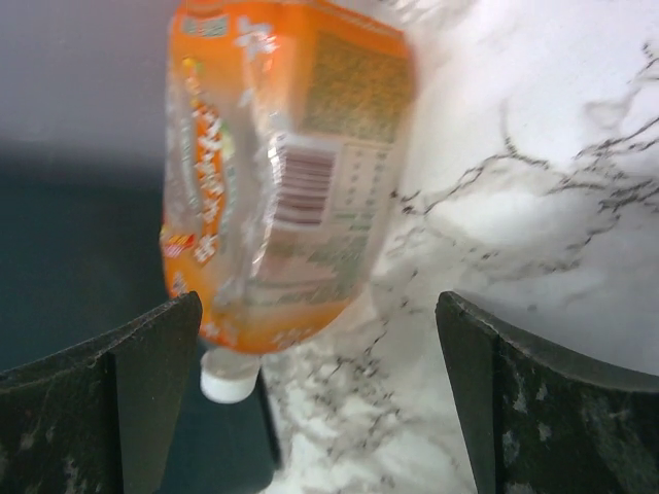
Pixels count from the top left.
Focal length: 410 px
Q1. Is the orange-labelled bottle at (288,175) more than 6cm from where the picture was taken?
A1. Yes

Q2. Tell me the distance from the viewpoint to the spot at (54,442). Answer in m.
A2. Approximately 0.073m

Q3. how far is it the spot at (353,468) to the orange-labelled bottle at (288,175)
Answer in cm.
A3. Approximately 15.7cm

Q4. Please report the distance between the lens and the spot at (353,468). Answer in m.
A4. Approximately 0.206m

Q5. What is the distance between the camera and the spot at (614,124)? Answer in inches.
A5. Approximately 4.3in

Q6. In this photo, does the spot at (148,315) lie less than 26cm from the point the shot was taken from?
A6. Yes

